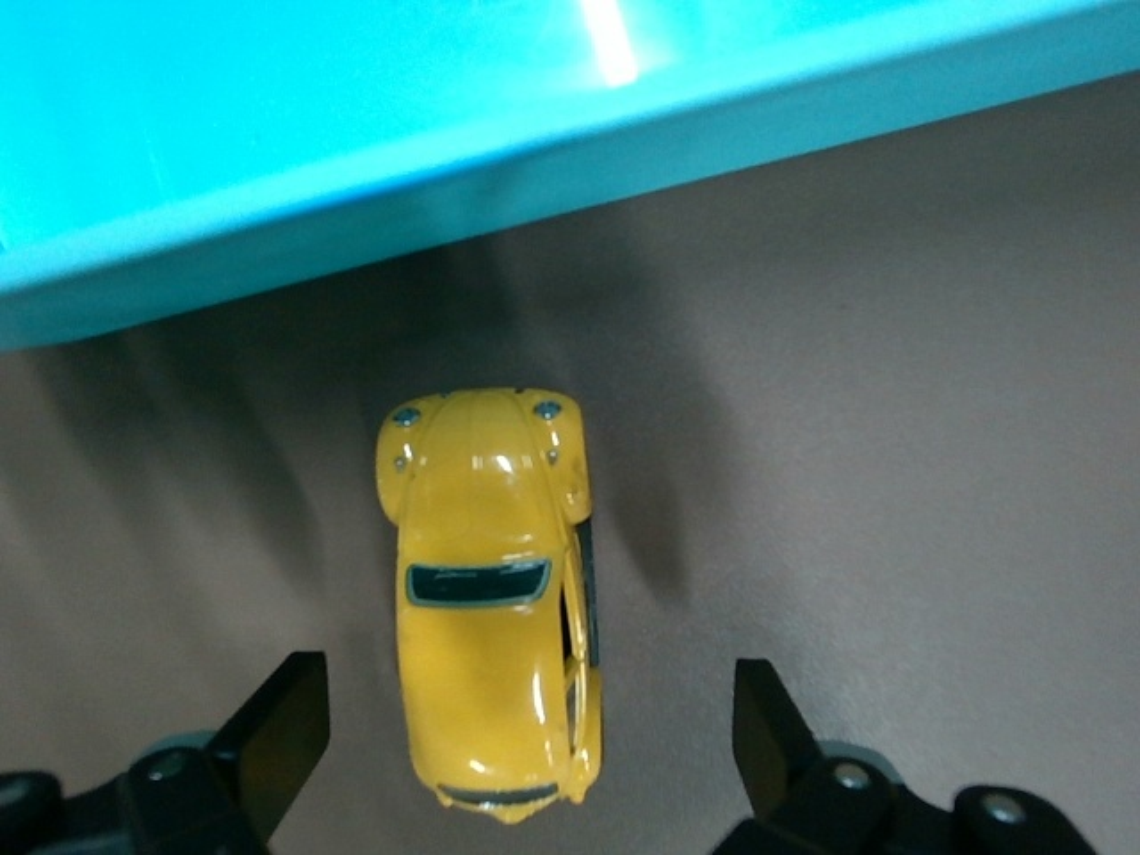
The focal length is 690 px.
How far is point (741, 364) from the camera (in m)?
0.169
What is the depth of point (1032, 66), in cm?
11.9
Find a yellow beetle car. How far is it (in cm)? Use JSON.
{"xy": [496, 590], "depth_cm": 14.4}
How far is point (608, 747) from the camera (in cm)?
18.6
